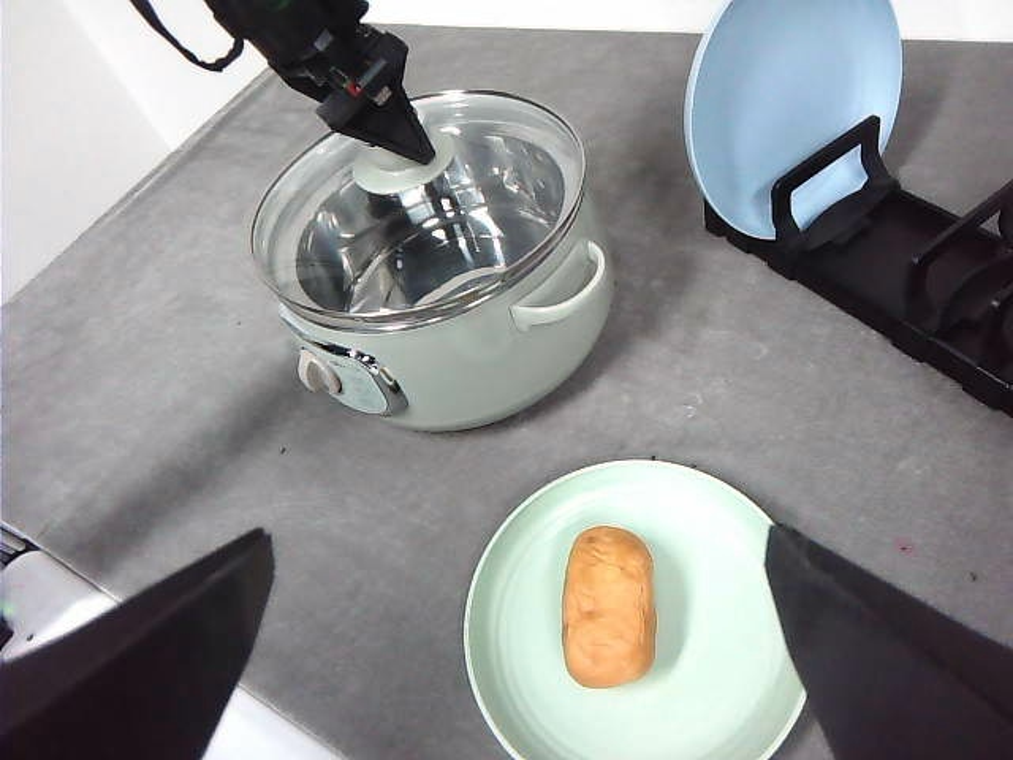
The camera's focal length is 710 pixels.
**Question:** How wide is the potato, for grasping purposes? Use a full sentence.
**Answer:** To grasp the potato, the gripper must open about 0.051 m.

**Question:** Who's farther from the camera here, the potato or the black rack? Use a full sentence.
**Answer:** When the potato and the black rack are compared by camera distance, the farther is the black rack.

**Question:** How far is the potato at (610, 602) to the blue plate at (792, 95)? Use a full sentence.
**Answer:** The potato and the blue plate sit about 0.402 m from each other.

**Question:** What's the biggest dimension of the potato? Tell me briefly.
**Answer:** The maximum extent of the potato is roughly 0.088 m.

